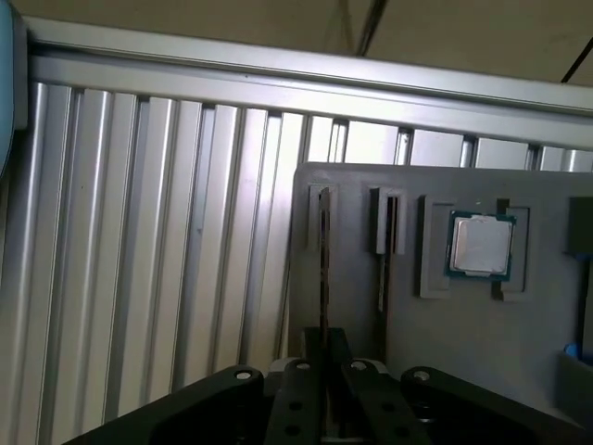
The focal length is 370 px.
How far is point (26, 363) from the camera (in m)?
0.22
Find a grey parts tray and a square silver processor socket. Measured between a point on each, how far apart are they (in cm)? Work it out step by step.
Grey parts tray: pixel (497, 336), depth ≈ 21.5 cm
Square silver processor socket: pixel (480, 246), depth ≈ 20.1 cm
Offset across the image ≈ 5.7 cm
Depth offset = 21.5 − 20.1 = 1.4 cm
Total distance = √(offset across the image² + depth offset²) = √(5.7² + 1.4²) = 5.9 cm
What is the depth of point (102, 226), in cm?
22.0
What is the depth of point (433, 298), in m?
0.21
